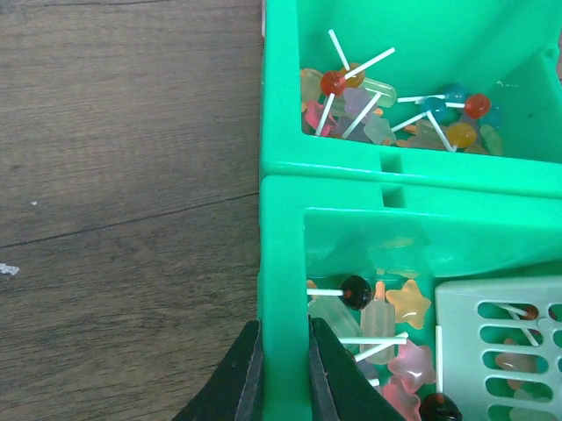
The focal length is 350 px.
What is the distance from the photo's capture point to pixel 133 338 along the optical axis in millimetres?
137

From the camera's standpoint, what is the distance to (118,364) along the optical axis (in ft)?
0.434

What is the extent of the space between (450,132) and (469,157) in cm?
10.5

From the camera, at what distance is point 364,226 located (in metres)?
0.097

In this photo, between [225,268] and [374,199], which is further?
[225,268]

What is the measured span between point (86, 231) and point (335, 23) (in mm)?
153

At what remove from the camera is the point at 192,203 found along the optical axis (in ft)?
0.533

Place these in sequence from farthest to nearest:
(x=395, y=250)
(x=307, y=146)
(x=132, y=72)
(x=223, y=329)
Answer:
(x=132, y=72), (x=223, y=329), (x=395, y=250), (x=307, y=146)

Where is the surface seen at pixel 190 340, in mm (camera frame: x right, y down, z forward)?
(-38, 52, 141)

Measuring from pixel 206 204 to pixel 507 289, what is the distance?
13.9 centimetres

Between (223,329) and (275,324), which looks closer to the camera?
(275,324)

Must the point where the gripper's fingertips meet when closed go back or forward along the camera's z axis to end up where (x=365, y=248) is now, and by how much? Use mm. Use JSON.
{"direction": "forward", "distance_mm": 23}

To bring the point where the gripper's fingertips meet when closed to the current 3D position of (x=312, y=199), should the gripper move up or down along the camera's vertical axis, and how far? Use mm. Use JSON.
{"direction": "up", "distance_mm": 38}

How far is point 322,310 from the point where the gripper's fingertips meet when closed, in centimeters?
5.5

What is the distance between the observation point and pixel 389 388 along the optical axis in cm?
14.4

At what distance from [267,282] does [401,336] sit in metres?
0.100

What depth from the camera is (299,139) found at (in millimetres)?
90

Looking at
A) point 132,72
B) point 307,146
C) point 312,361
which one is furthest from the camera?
point 132,72

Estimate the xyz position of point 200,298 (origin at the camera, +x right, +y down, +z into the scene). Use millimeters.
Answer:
(-36, 37, 148)

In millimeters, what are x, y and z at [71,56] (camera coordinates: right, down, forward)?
(-112, -82, 178)

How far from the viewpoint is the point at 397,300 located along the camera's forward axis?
158 mm

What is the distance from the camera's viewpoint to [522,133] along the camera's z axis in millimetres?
188

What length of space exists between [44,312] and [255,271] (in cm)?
8.6

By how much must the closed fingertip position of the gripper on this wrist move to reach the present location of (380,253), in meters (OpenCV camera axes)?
(0.034, -0.020, 0.029)

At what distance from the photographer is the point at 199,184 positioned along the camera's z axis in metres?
0.167

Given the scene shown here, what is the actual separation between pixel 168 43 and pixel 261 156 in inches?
5.84

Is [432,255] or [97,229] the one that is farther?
[97,229]
